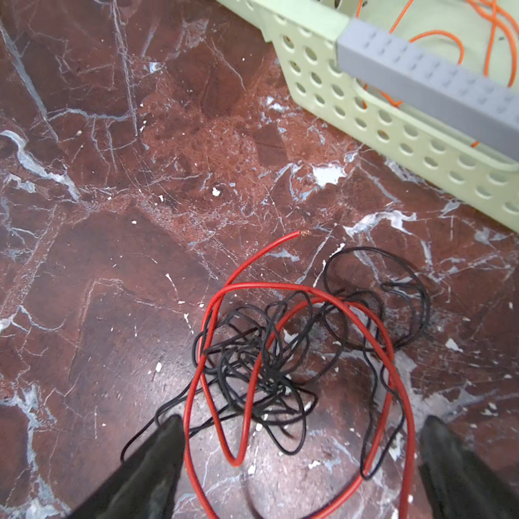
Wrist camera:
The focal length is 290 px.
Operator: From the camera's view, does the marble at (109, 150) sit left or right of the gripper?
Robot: Left
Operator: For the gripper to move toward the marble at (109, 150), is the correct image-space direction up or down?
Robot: Up
